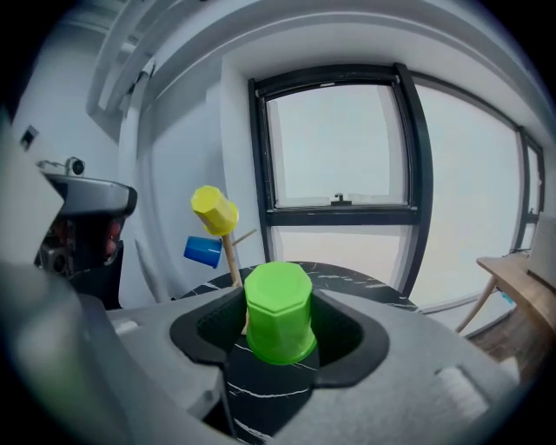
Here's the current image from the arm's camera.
Relative to the camera, the tree near [231, 261] sits at a depth of 29 cm.
Comparing the green cup near [280, 311] with the yellow cup near [215, 209], the nearer to the camera is the green cup.
The camera is separated from point [349, 276] by 45 cm.
Of the two, point [314, 280] and point [327, 202], the farther is point [327, 202].
The camera is separated from point [278, 252] by 91 cm.
